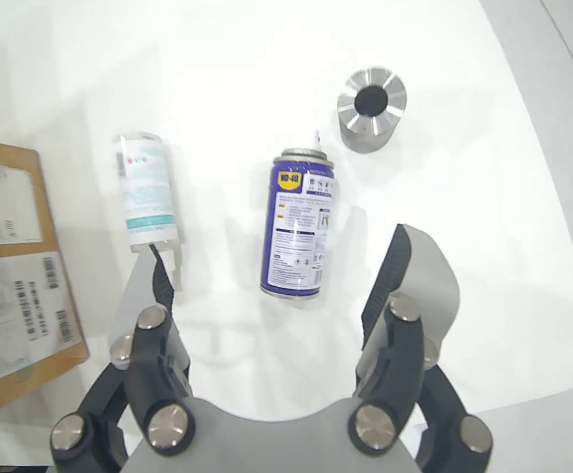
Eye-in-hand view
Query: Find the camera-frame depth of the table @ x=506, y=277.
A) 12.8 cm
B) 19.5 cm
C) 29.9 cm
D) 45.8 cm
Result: B
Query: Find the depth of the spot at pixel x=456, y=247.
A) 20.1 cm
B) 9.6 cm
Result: A
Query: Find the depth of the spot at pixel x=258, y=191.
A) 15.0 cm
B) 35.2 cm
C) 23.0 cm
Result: C
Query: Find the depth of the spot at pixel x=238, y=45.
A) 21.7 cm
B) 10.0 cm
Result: A
